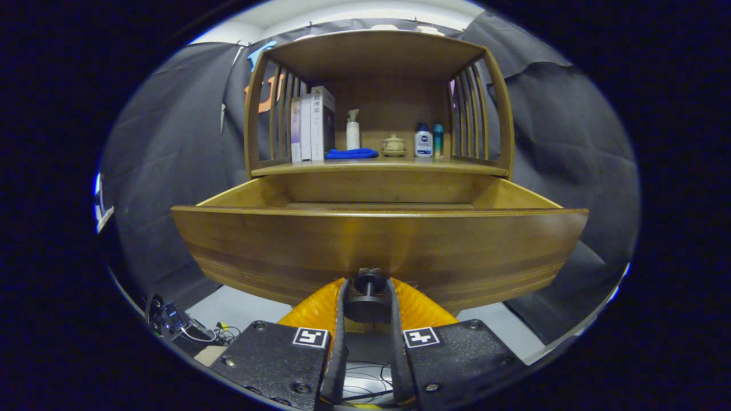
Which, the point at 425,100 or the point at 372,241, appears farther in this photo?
the point at 425,100

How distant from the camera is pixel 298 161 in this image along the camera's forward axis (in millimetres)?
491

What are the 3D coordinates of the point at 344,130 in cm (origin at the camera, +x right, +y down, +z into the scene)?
(-9.4, -32.1, 60.5)

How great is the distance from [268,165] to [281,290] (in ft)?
1.14

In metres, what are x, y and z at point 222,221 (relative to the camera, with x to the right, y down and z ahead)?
(-0.139, 0.014, 0.130)

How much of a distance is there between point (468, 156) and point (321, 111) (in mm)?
448

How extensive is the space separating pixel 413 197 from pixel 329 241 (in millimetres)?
335

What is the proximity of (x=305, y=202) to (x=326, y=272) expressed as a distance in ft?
1.13

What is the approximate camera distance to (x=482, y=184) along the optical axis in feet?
1.19

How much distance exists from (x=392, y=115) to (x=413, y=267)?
2.022 ft

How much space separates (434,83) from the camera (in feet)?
1.65

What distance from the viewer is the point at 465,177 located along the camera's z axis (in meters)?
0.40

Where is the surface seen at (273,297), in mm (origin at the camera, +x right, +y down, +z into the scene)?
(-111, 118, 165)

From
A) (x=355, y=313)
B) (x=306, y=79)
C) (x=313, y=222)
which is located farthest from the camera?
(x=306, y=79)

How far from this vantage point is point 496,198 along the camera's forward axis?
30.6 cm

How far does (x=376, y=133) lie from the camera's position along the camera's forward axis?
0.60m

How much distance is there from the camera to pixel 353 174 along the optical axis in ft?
1.36

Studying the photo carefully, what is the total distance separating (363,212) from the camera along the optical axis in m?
0.12

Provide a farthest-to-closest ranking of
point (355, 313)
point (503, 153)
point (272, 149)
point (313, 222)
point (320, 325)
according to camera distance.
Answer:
point (272, 149) > point (503, 153) > point (313, 222) > point (355, 313) > point (320, 325)

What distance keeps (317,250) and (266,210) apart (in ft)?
0.17

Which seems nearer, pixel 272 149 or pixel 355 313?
pixel 355 313

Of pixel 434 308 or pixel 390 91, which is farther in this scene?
pixel 390 91

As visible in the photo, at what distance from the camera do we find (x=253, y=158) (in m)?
0.32
